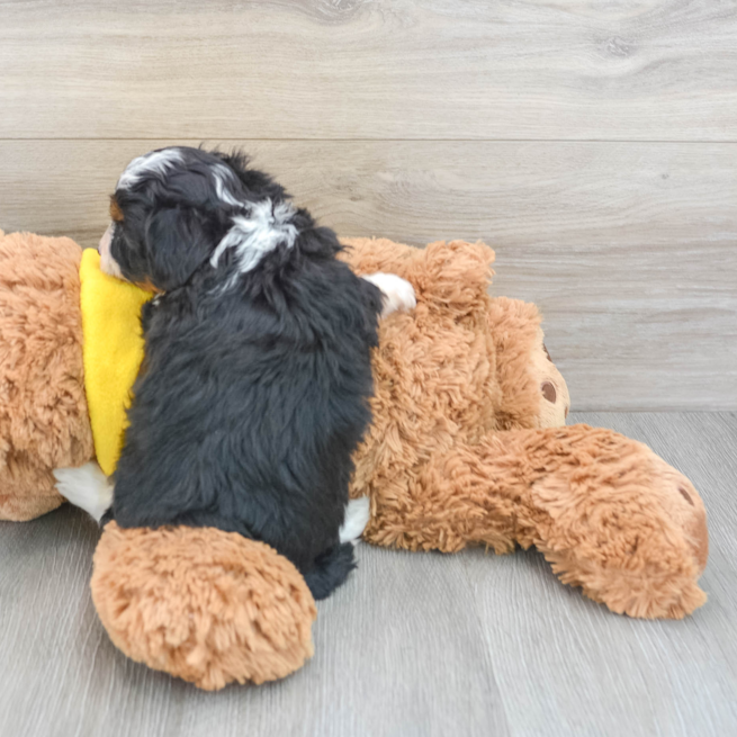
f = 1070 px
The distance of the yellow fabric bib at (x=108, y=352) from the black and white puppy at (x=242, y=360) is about 9.9 centimetres.
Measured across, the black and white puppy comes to 17.2 centimetres.
